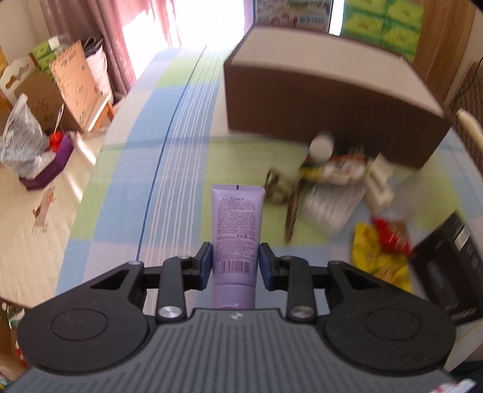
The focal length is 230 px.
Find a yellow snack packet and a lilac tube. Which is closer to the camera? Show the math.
Yellow snack packet: pixel (377, 257), depth ≈ 20.6 cm
Lilac tube: pixel (237, 230), depth ≈ 14.1 cm
Compare the depths: 14.1 < 20.6
Answer: lilac tube
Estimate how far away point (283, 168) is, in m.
0.305
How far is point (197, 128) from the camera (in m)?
0.357
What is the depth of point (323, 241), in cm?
24.0
